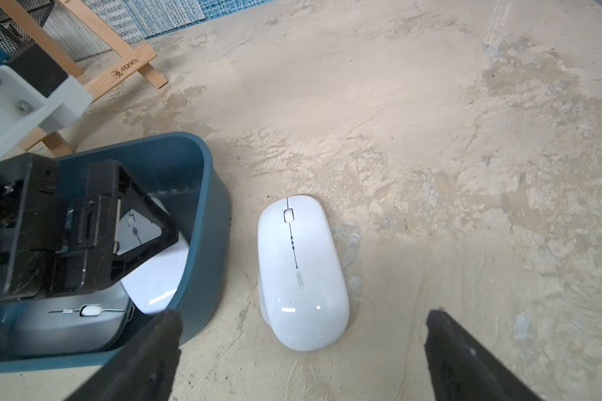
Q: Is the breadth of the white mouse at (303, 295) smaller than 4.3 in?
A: Yes
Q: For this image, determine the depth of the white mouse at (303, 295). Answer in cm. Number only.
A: 18.6
